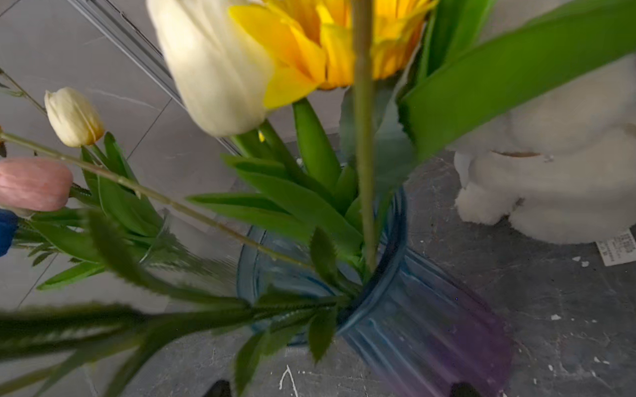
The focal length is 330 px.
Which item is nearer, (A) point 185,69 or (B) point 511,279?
(A) point 185,69

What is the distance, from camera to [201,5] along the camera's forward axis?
0.090 meters

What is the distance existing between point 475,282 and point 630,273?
0.396 ft

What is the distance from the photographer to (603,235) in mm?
255

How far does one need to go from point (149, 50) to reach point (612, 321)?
0.805m

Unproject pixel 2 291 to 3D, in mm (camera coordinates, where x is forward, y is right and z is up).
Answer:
(558, -484, -136)

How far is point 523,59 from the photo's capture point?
0.246 ft

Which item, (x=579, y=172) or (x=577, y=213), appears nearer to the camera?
(x=579, y=172)

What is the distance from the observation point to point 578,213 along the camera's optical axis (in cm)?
24.8

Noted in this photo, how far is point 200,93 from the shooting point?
0.099 m

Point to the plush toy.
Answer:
[573, 154]

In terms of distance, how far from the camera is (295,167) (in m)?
0.141

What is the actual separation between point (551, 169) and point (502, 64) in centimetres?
19.5

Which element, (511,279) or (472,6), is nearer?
(472,6)

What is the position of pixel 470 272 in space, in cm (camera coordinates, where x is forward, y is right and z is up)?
(32.5, 15.6, -7.1)

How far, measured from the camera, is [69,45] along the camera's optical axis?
625 mm

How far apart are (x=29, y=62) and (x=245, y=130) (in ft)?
2.233

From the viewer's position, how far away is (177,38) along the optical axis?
94 millimetres
